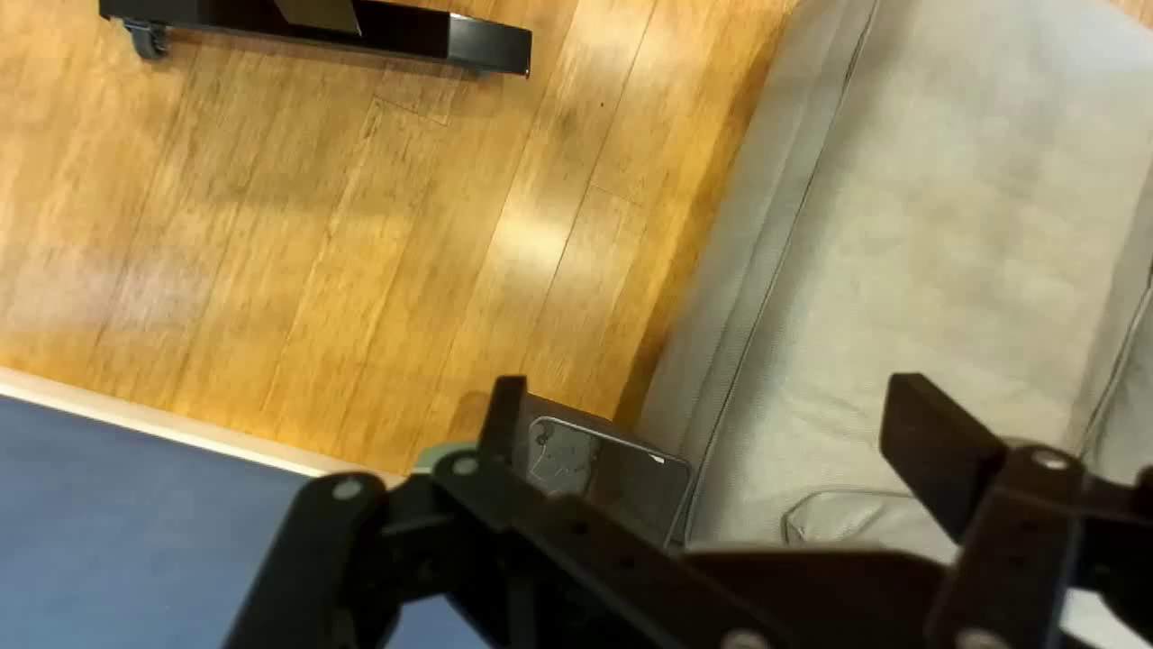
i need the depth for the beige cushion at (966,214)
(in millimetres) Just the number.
949
